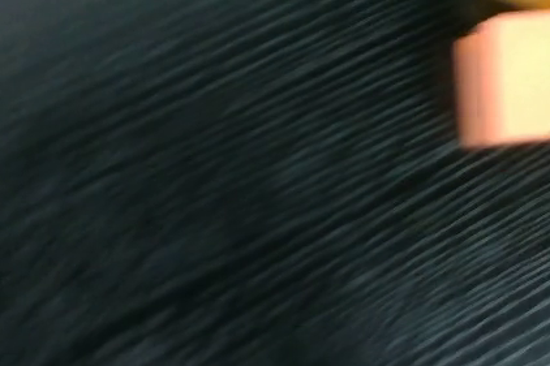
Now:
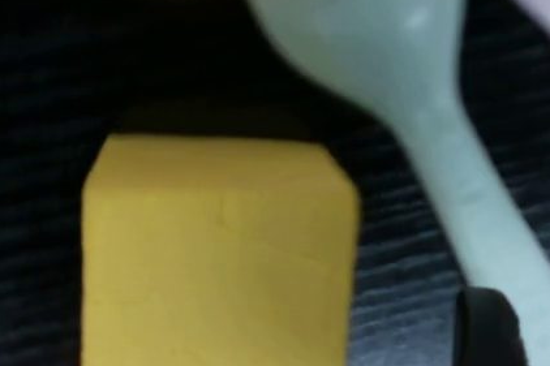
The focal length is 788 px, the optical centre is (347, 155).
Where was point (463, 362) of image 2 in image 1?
on the gripper
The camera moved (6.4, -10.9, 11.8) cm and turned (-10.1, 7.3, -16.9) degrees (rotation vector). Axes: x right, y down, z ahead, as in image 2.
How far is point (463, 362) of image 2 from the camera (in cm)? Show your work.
Same point in image 1: it moves with the camera, so can't triangulate
Depth by eye ~ 8.9 cm
